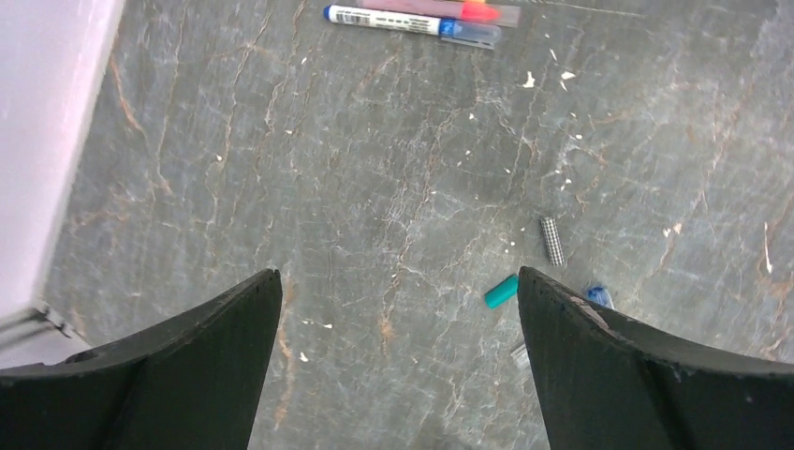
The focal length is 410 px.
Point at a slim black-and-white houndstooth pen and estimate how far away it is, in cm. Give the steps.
Location: (547, 222)
Endpoints: (546, 218), (558, 265)
Size in pixels = sqrt((558 - 546)^2 + (265 - 218)^2) = 49 px
True size: about 3.7 cm
Distance = focal length * true size / size in pixels = 410 * 3.7 / 49 = 31.0 cm
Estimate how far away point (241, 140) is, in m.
0.36
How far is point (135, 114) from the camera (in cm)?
39.2
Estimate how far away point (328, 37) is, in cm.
32.0
